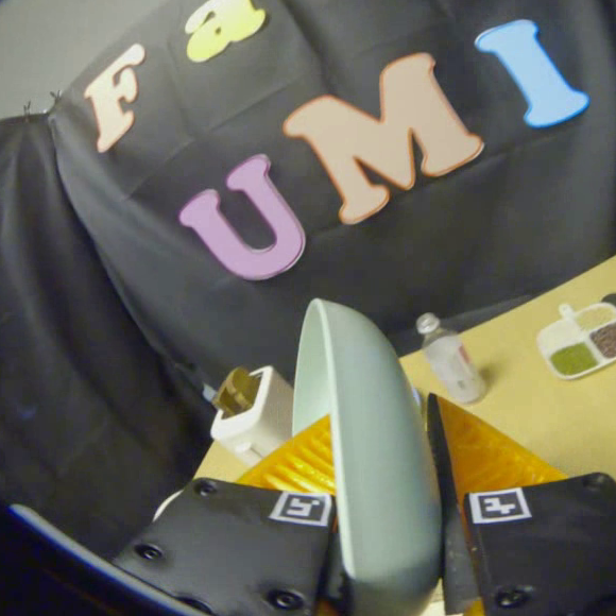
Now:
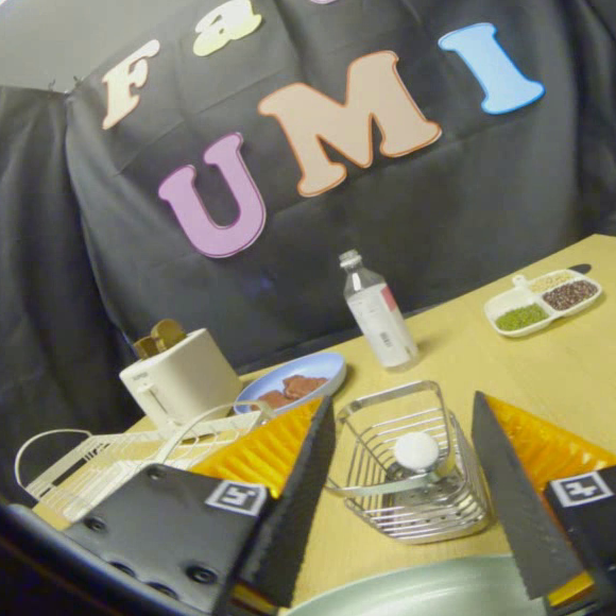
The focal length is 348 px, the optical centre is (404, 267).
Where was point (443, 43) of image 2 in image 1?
[480, 43]
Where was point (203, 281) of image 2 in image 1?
[244, 302]
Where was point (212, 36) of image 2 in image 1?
[208, 37]
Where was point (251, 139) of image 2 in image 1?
[278, 161]
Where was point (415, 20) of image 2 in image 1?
[447, 15]
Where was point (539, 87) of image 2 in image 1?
[583, 98]
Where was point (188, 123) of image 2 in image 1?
[200, 142]
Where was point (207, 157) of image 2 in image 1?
[231, 183]
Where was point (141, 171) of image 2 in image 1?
[155, 195]
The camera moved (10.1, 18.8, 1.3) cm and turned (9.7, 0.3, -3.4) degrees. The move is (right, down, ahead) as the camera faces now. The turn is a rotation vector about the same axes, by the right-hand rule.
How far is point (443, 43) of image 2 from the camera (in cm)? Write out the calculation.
Match in image 1: (480, 43)
Lens distortion: too large to triangulate
Depth by eye ≈ 70.0 cm
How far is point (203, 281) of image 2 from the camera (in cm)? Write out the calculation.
Match in image 1: (244, 302)
Lens distortion: too large to triangulate
Depth by eye ≈ 83.0 cm
